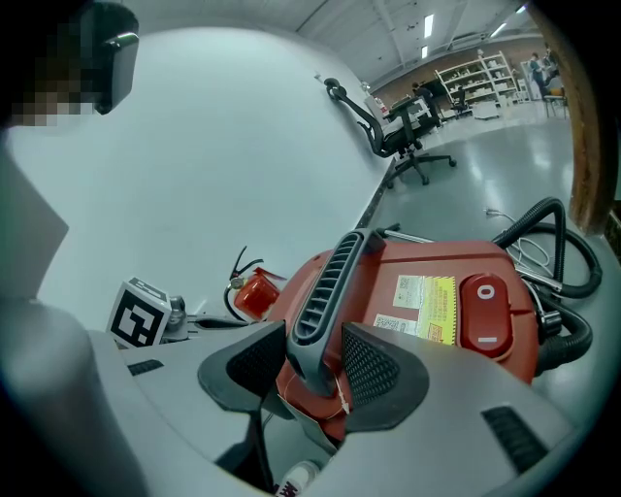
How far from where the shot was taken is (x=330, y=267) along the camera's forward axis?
11.7 cm

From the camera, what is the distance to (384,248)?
14.3 centimetres

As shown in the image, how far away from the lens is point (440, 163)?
1.038 meters

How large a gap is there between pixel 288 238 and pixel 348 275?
0.532 m

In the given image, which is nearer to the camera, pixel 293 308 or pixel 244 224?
pixel 293 308

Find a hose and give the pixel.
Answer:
[557,253]

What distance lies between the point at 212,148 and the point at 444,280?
2.357 feet

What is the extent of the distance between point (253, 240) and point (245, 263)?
9.1 centimetres

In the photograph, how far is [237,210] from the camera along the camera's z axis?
19.34 inches

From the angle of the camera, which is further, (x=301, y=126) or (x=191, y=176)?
(x=301, y=126)

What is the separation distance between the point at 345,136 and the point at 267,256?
1.141m

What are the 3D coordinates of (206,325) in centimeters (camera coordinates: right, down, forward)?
(-15.4, 11.2, 16.8)

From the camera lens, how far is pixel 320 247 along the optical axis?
2.392ft

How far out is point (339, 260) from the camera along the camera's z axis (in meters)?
0.119

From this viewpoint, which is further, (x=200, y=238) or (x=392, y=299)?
(x=200, y=238)

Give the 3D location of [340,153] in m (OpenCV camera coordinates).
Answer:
(0.188, -0.661, 0.926)

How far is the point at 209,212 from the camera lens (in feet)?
1.403

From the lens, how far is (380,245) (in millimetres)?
142
